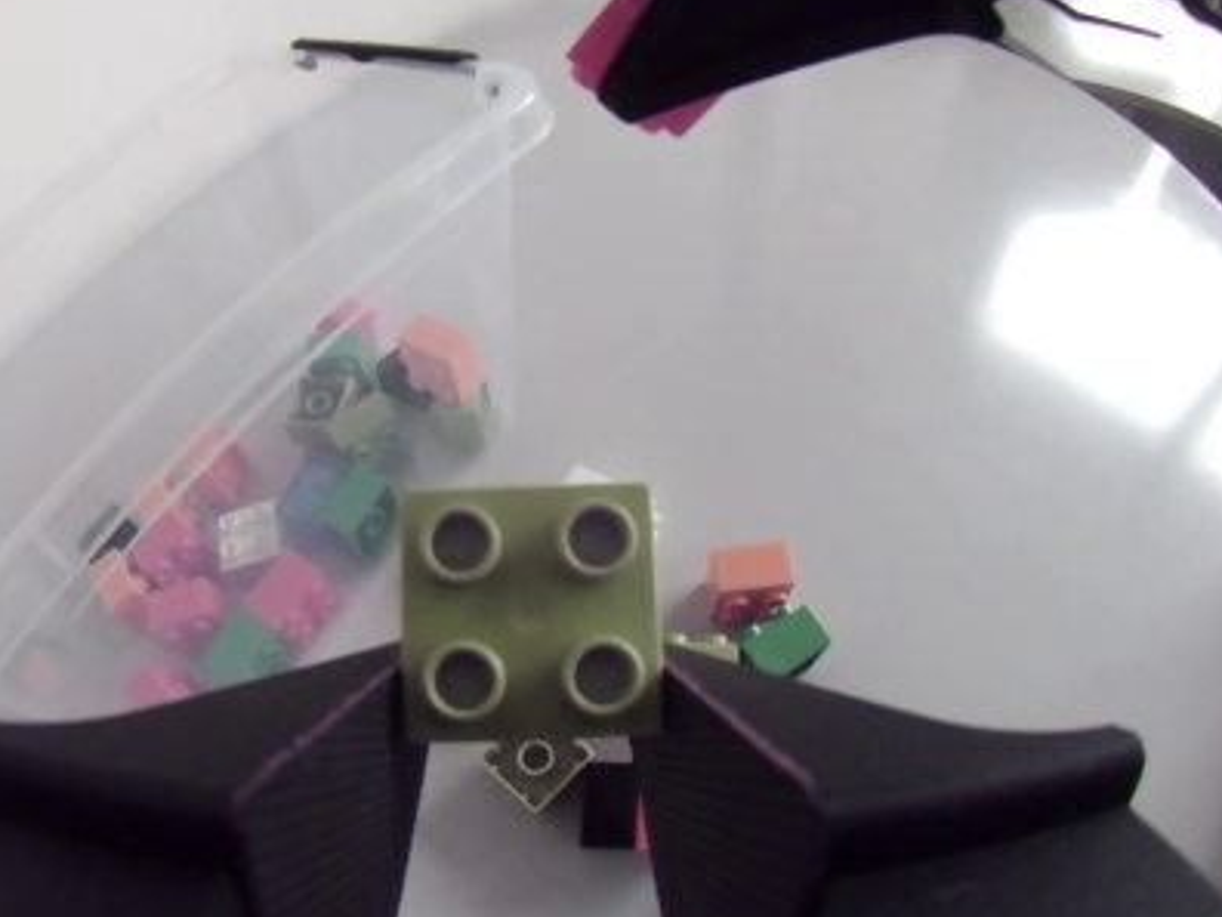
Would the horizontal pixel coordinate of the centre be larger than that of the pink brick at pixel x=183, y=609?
Yes.
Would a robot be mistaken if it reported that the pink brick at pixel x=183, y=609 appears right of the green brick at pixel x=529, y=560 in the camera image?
Yes.
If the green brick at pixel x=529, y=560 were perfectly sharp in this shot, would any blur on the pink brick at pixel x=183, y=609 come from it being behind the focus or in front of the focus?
Behind the focus.
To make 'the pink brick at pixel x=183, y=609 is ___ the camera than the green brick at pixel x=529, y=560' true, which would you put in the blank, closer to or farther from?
Farther from.
